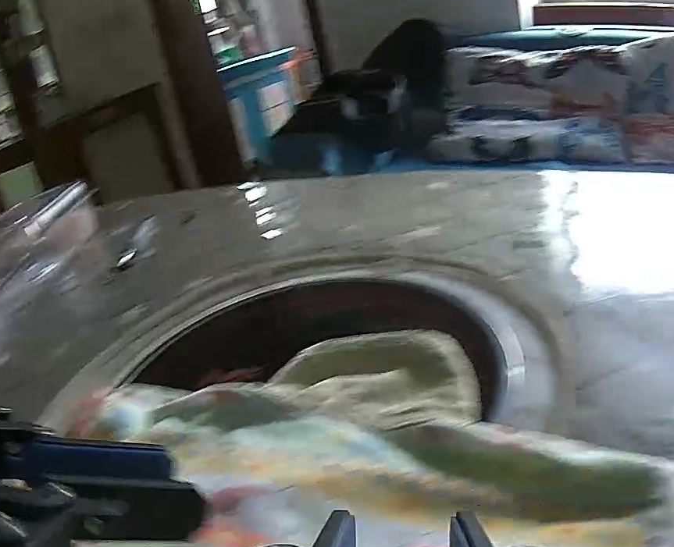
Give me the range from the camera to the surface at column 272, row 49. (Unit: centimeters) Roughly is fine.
It's roughly 431 cm from the lens.

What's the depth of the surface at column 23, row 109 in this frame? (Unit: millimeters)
Around 2882 mm.

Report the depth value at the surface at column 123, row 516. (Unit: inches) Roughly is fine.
That's 6 in.

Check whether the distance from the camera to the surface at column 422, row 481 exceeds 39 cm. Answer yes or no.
no

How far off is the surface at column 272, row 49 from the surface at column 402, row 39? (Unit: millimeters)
~2677 mm

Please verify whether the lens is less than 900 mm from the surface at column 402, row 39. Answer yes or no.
no

